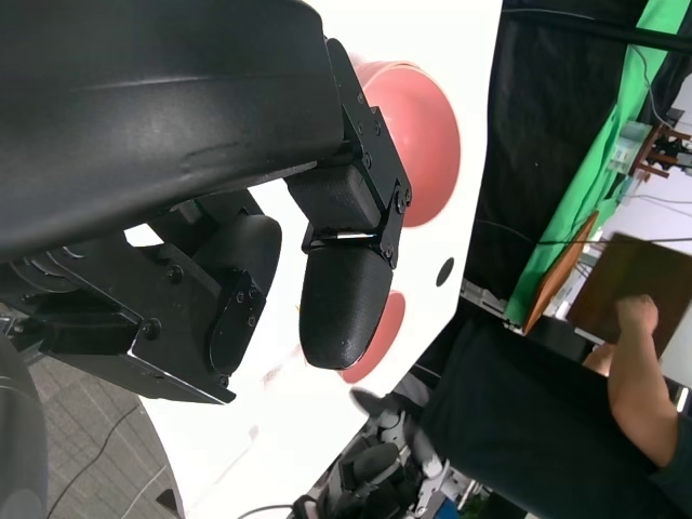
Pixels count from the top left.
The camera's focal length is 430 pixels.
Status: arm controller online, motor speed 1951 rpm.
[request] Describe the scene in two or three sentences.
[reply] A black robotic gripper reaches over a white table holding pink dishware. On the right, a person's arm rests near a brown board, with black and green fabric behind. Other dark robotic equipment is visible near the bottom, and a grey floor shows at the lower left.
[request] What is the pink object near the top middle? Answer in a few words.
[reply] A pink bowl.
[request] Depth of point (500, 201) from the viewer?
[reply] approx. 41.1 in
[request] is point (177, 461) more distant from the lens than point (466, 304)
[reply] no
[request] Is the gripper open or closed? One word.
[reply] Open
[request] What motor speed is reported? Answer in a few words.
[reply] 1951 rpm
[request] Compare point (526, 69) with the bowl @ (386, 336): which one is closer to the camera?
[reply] the bowl @ (386, 336)
